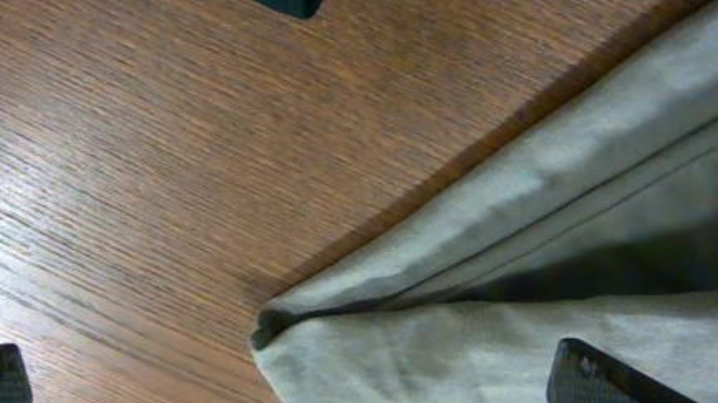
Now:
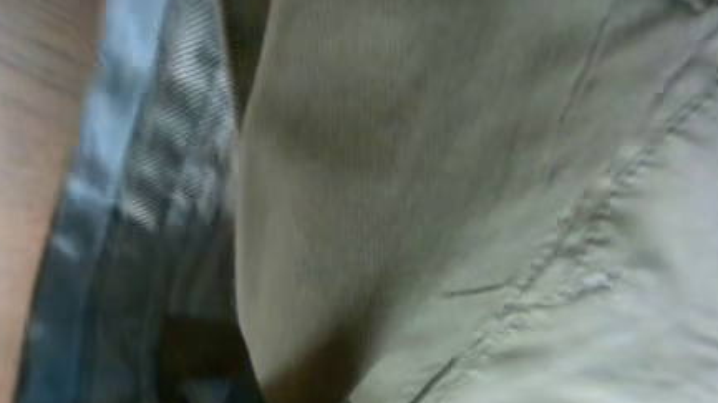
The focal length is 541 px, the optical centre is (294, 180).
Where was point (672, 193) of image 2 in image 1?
out of view
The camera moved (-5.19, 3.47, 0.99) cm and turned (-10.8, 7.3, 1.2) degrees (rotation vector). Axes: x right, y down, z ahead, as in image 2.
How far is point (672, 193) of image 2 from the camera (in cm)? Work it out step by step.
In image 1: out of view, so can't triangulate
Depth by eye ≈ 18.4 cm
